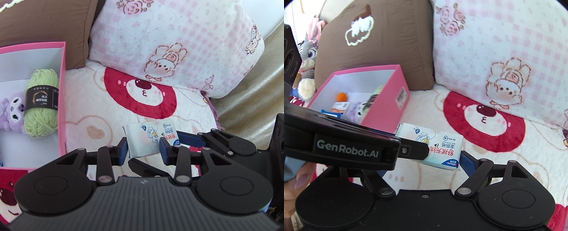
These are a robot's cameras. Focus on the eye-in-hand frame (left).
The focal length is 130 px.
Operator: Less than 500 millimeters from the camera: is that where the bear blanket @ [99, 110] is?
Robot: Yes
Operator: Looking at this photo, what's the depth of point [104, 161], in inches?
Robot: 3.1 inches
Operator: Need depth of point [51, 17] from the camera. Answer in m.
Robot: 0.149 meters
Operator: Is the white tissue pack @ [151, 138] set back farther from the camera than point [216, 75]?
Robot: No
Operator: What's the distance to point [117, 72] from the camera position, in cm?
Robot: 34.5 centimeters
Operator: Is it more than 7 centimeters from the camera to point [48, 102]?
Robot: Yes
